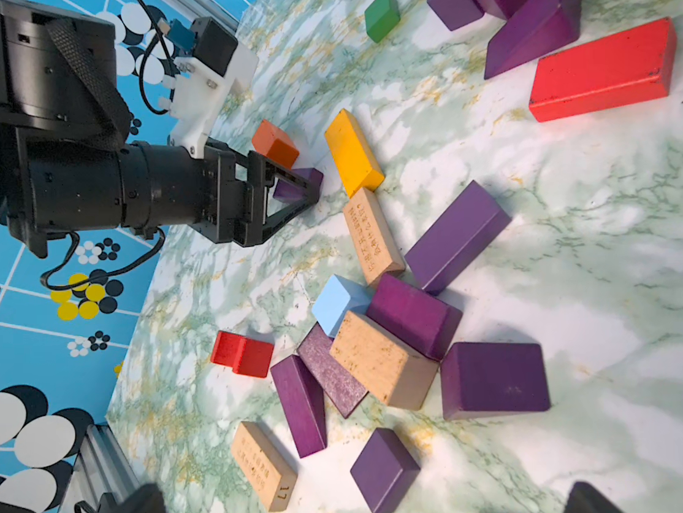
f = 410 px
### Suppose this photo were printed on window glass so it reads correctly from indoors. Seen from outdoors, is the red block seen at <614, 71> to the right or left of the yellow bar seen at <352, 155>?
Left

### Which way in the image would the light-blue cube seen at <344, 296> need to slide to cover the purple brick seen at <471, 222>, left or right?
Right

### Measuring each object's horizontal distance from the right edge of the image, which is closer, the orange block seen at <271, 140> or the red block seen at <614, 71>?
The red block

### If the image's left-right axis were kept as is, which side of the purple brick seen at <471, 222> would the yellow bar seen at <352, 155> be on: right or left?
Left

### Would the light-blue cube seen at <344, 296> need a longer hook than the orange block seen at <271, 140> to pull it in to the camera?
No

